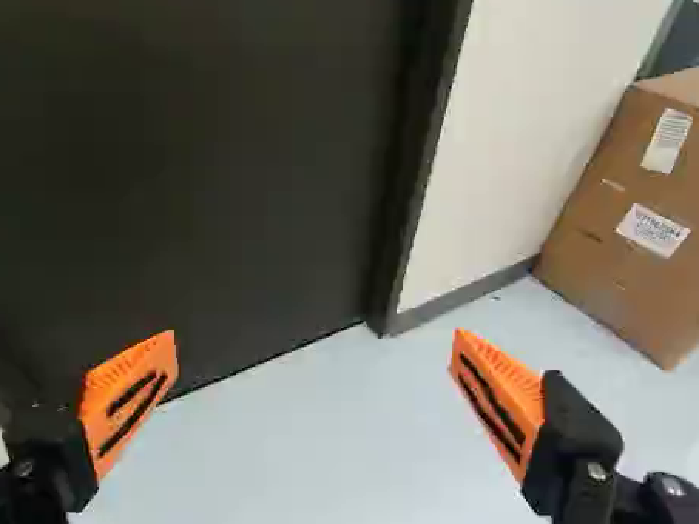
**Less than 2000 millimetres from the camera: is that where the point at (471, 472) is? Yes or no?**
Yes.

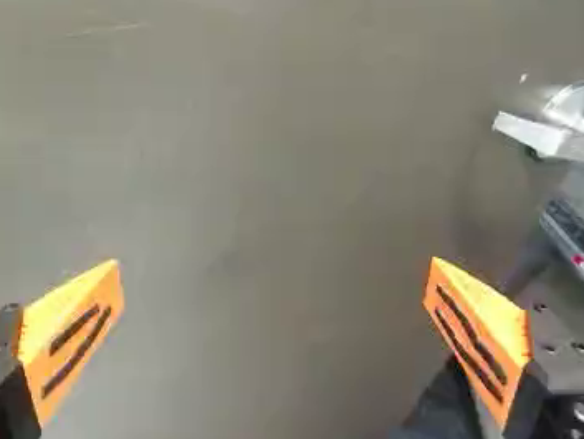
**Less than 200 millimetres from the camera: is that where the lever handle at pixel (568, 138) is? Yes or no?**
No.

